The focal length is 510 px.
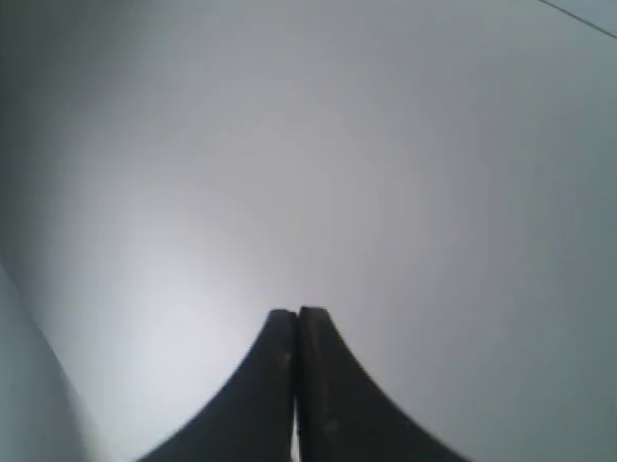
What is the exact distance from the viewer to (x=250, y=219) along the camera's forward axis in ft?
1.75

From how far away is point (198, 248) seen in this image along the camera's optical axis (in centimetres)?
55.4

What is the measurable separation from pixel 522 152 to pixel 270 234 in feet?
0.82

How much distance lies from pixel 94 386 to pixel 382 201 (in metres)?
0.40

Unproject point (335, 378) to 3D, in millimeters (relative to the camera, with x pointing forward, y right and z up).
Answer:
(86, 5, -24)

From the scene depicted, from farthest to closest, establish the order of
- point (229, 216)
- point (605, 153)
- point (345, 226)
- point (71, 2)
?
point (71, 2), point (229, 216), point (345, 226), point (605, 153)

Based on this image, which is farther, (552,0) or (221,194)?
(221,194)

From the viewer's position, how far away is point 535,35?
0.44m

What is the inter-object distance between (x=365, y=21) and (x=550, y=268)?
0.930 ft

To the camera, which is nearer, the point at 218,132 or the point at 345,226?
the point at 345,226

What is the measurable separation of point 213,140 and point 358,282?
21.7 cm

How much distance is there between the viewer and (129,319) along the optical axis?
0.58 meters

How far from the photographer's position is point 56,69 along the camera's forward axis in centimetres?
61.5

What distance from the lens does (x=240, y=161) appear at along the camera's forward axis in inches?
21.09

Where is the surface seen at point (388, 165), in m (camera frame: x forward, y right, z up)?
(0.485, 0.076, 0.062)

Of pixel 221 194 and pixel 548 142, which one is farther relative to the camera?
pixel 221 194

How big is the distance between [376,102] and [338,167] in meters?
0.07

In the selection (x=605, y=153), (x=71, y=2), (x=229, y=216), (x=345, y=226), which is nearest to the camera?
(x=605, y=153)

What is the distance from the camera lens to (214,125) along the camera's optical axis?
0.55m

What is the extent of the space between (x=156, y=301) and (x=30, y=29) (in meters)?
0.38

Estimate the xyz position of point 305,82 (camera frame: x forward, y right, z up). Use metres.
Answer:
(0.511, -0.003, 0.151)

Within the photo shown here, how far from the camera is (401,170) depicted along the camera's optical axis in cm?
48.1

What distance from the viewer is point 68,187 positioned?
2.003 feet
